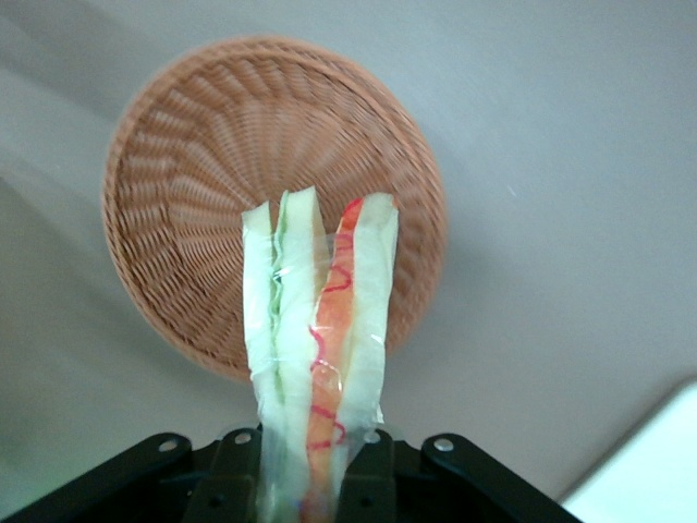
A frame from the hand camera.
depth of the sandwich near column 322, row 349: 130 mm.
depth of the surface at column 405, row 232: 370 mm.
depth of the surface at column 323, row 315: 133 mm.
depth of the surface at column 422, row 224: 345 mm.
